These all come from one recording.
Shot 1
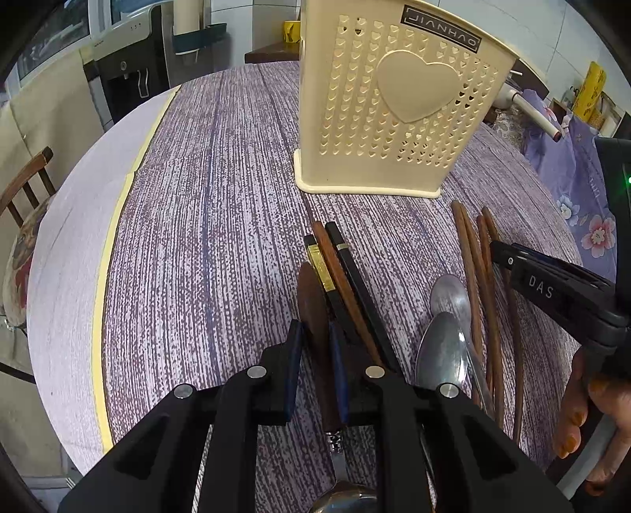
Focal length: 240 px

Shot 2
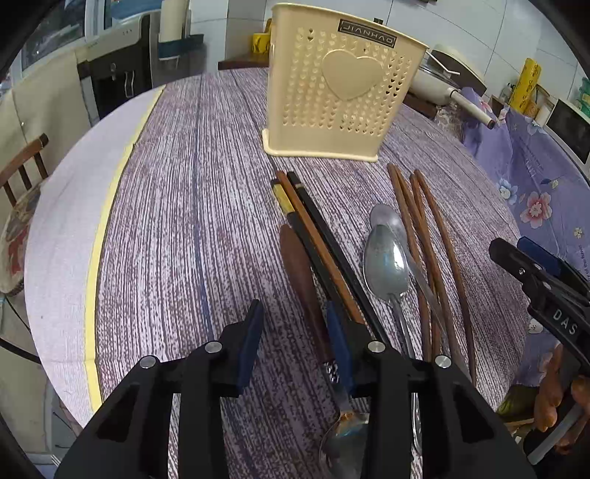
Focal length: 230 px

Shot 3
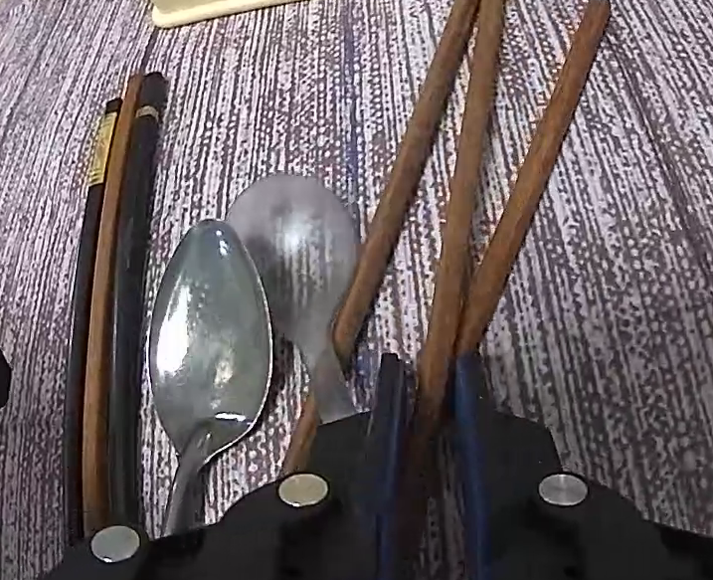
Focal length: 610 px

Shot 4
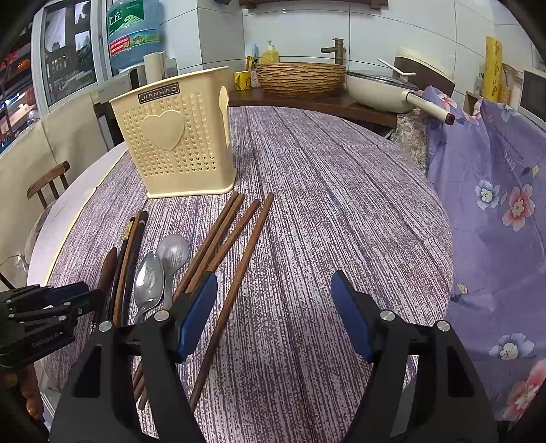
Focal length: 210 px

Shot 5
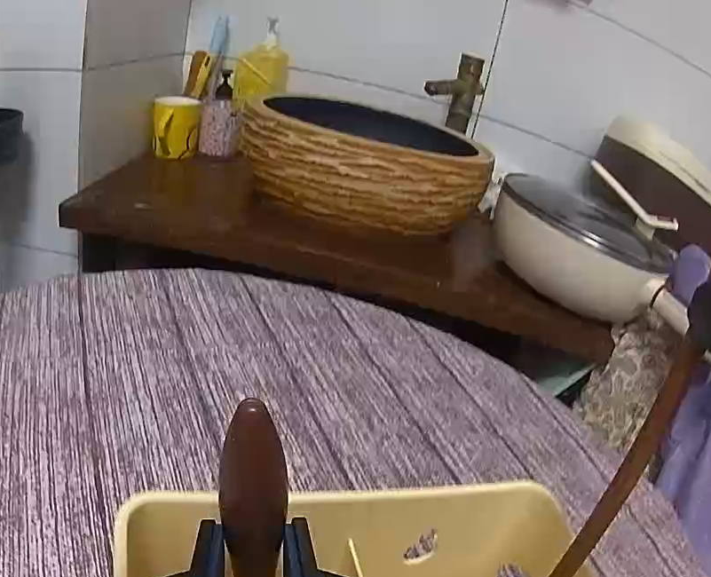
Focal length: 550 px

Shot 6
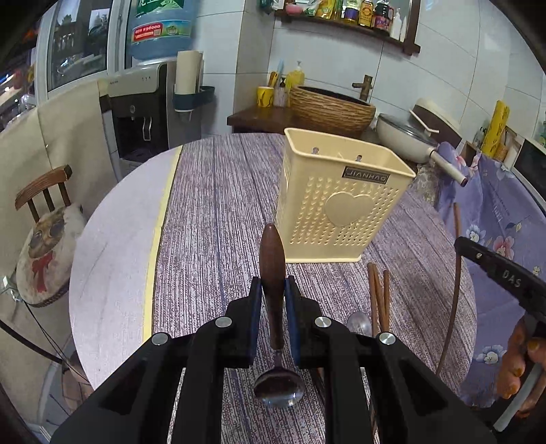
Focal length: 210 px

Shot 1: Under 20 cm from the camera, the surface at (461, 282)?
yes
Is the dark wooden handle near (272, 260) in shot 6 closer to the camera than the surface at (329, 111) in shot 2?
yes
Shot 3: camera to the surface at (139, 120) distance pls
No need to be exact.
19 cm
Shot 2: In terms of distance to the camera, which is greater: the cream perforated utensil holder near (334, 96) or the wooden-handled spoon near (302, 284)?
the cream perforated utensil holder
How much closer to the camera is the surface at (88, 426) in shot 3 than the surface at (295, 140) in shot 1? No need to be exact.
7 cm
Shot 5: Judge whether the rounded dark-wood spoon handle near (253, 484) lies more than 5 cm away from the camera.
yes
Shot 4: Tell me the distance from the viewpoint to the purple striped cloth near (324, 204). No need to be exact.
24 cm
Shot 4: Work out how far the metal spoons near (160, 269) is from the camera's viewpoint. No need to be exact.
17 cm
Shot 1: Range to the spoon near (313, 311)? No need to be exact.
12 cm
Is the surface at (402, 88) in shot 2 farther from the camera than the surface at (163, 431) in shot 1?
yes
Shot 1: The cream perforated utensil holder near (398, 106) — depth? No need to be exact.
12 cm
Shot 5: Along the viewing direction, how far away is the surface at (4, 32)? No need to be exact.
61 cm
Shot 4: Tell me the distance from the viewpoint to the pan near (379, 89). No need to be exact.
51 cm
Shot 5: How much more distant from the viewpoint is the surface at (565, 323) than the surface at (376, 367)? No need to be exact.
22 cm
